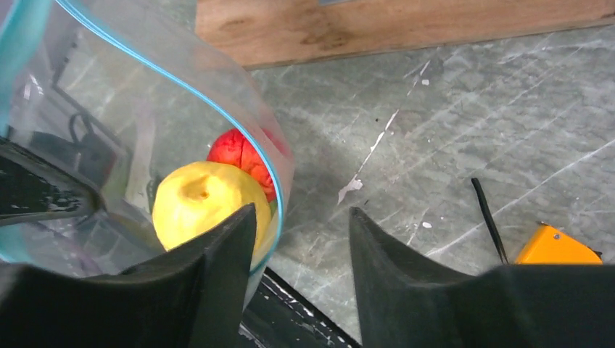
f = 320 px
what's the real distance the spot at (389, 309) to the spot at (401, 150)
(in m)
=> 0.265 metres
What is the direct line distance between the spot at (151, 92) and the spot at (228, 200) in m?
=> 0.340 metres
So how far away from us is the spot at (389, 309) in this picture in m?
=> 0.067 metres
